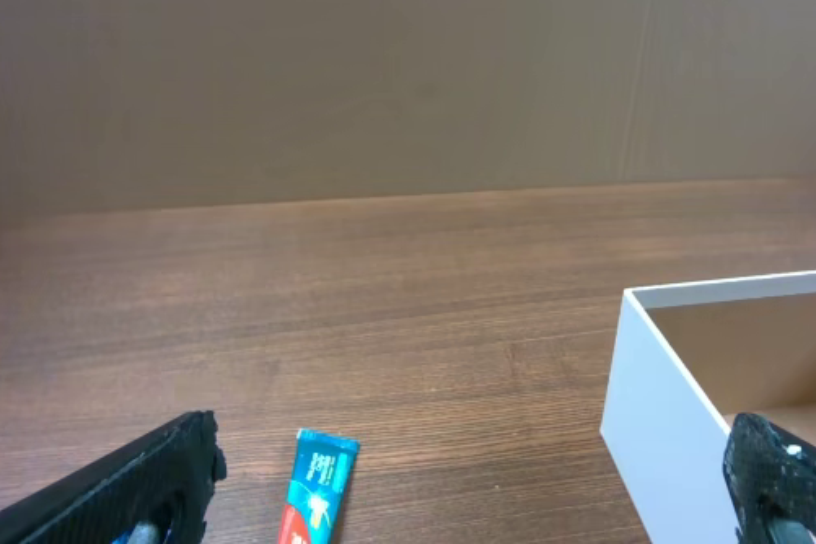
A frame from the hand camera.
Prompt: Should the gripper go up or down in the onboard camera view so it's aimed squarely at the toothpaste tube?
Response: down

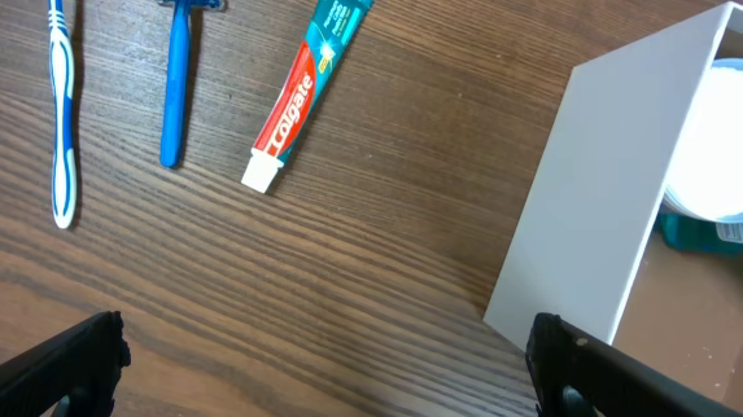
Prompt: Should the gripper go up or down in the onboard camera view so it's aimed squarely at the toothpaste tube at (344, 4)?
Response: up

